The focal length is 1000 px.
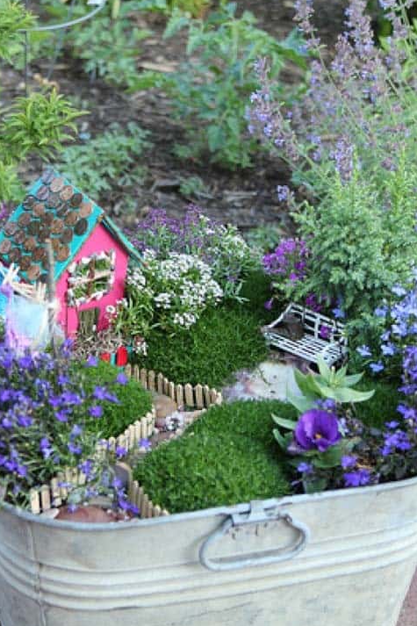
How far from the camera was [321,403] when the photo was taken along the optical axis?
2.09 metres

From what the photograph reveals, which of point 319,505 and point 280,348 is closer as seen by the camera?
point 319,505

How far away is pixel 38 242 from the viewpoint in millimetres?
2421

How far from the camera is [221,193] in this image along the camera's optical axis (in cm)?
434

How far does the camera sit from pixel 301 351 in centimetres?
265

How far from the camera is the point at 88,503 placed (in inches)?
80.2

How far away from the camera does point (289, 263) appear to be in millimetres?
2718

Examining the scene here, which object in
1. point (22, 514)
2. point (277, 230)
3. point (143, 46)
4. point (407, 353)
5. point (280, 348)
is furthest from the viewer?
point (143, 46)

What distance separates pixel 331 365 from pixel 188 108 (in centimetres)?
217

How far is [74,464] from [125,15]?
4.10m

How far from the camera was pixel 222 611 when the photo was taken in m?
2.00

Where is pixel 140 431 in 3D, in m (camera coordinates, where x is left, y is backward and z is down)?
(0.16, -2.28, 0.27)

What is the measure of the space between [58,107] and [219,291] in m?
0.63

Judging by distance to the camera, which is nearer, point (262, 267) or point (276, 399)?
point (276, 399)

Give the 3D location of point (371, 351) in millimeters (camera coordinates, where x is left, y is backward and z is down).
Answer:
(-401, -2450, 95)

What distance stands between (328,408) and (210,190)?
239 centimetres

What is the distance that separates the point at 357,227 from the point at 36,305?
2.73 ft

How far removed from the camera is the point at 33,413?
74.8 inches

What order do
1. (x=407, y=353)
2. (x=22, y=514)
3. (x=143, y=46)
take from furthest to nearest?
(x=143, y=46) > (x=407, y=353) > (x=22, y=514)

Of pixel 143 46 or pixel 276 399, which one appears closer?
pixel 276 399

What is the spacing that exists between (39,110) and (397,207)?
3.04ft

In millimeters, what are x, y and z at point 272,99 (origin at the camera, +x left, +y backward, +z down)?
(-240, -3754, -800)

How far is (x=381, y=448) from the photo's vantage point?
2.06 meters
